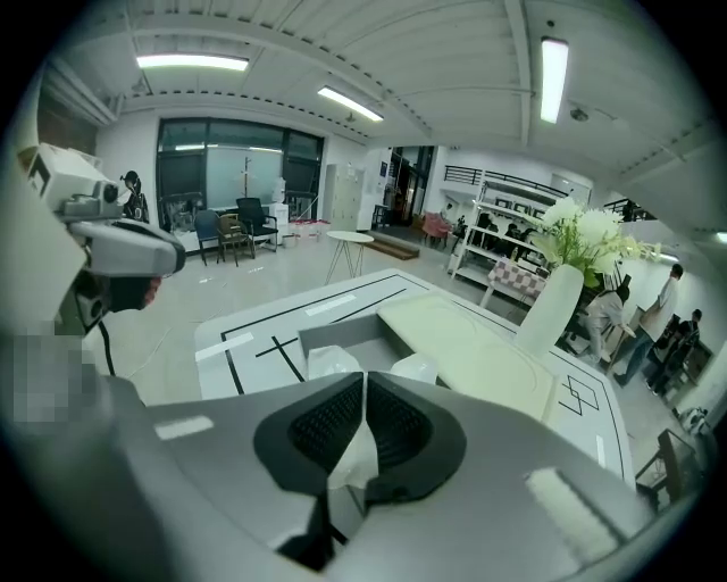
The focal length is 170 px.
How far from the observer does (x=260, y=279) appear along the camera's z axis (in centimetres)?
204.7

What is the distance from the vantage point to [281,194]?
113.88 inches

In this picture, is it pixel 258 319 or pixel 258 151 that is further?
pixel 258 151

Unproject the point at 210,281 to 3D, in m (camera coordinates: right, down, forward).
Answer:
(-2.069, -0.081, 1.830)

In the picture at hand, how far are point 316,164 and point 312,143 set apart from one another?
0.512 m

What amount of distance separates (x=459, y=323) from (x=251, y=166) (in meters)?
4.347

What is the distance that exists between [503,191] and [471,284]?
1739 mm

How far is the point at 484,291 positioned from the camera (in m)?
2.664

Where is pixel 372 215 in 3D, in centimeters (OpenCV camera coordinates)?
(18.1, -200.4, 454.7)

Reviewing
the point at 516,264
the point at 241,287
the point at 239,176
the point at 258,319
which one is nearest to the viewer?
the point at 258,319

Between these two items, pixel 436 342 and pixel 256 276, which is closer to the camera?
pixel 436 342

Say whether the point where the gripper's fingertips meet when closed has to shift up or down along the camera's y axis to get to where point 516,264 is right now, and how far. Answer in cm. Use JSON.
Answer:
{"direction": "up", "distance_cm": 29.9}

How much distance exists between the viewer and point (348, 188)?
12.209 ft

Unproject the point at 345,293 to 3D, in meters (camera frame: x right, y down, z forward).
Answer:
(-0.047, 0.015, 0.405)

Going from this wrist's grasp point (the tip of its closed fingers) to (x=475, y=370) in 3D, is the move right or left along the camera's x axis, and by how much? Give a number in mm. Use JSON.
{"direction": "right", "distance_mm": 127}

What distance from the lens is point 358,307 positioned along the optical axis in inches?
14.24

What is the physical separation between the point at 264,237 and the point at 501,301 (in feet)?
14.928

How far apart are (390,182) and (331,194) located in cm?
217.3

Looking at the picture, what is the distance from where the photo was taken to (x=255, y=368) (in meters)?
0.193

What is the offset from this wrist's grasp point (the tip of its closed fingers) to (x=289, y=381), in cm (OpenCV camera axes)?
(-8.9, 6.5, 8.3)

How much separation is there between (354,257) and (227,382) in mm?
2978

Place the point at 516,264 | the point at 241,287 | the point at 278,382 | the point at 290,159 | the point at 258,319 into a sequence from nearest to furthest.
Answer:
the point at 278,382 → the point at 258,319 → the point at 516,264 → the point at 241,287 → the point at 290,159

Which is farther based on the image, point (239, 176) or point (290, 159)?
point (290, 159)

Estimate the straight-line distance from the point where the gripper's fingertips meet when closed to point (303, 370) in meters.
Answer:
0.139

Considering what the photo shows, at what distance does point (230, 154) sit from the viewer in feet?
7.279

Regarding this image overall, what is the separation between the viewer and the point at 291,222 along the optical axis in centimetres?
345.4

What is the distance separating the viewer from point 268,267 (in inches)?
92.44
